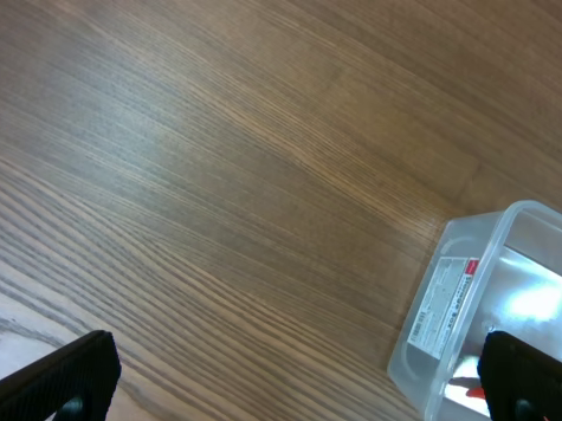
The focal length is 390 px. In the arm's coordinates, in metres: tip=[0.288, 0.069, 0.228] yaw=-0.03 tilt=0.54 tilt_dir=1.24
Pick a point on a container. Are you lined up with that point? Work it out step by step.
Container: at (531, 278)
Going straight down, the gripper lands at: (250, 269)
Offset right in the image ≈ 0.279 m
Offset up in the image ≈ -0.011 m
Image right, in the arm's axes = (cos(yaw), sin(yaw)) = (cos(-0.03), sin(-0.03)) = (1.000, -0.030)
Image up, in the arm's axes = (-sin(yaw), cos(yaw)) = (0.030, 1.000)
Move = offset right × image right + offset up × image up = 0.279 × (1.000, -0.030) + (-0.011) × (0.030, 1.000) = (0.279, -0.019) m
New position = tip + move = (0.288, 0.069) + (0.279, -0.019) = (0.567, 0.050) m
Distance to move = √(0.279² + (-0.019)²) = 0.280 m
Lined up (within 0.02 m)? 0.280 ≥ 0.02, so no
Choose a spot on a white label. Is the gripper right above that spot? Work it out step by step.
White label: at (452, 273)
Going straight down, the gripper lands at: (250, 269)
Offset right in the image ≈ 0.157 m
Offset up in the image ≈ 0.000 m
Image right, in the arm's axes = (cos(yaw), sin(yaw)) = (cos(-0.03), sin(-0.03)) = (1.000, -0.030)
Image up, in the arm's axes = (-sin(yaw), cos(yaw)) = (0.030, 1.000)
Move = offset right × image right + offset up × image up = 0.157 × (1.000, -0.030) + 0.000 × (0.030, 1.000) = (0.157, -0.005) m
New position = tip + move = (0.288, 0.069) + (0.157, -0.005) = (0.445, 0.064) m
Distance to move = √(0.157² + (-0.005)²) = 0.157 m
Lined up (within 0.02 m)? 0.157 ≥ 0.02, so no
